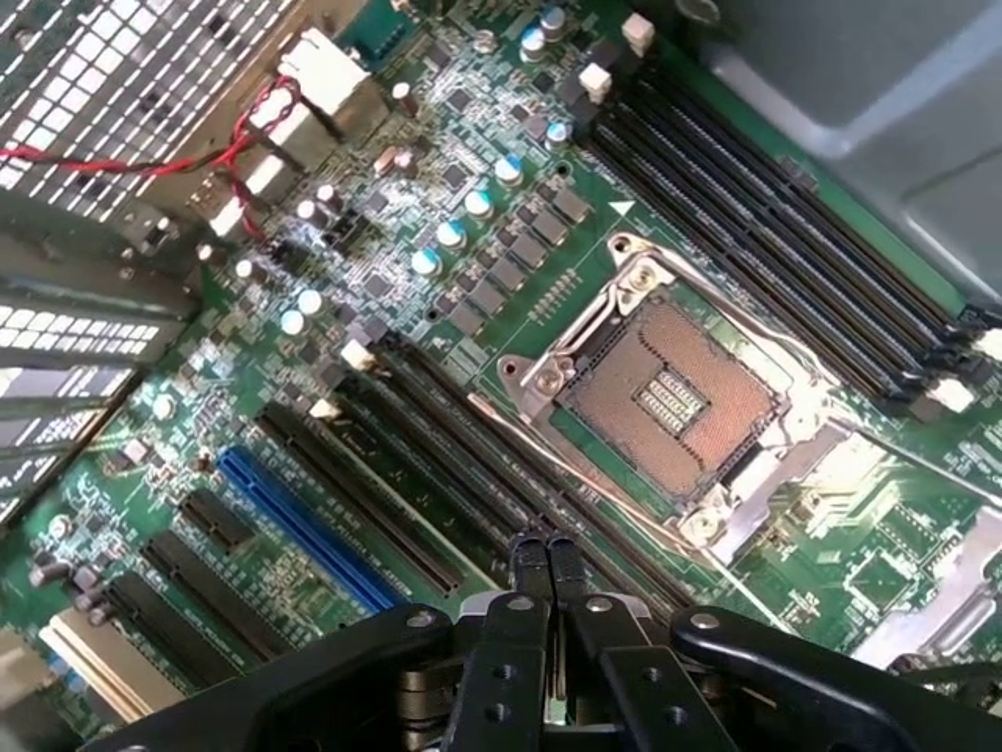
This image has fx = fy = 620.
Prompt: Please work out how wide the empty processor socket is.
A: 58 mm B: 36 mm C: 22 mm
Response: A: 58 mm

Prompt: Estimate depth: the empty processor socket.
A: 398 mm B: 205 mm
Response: B: 205 mm

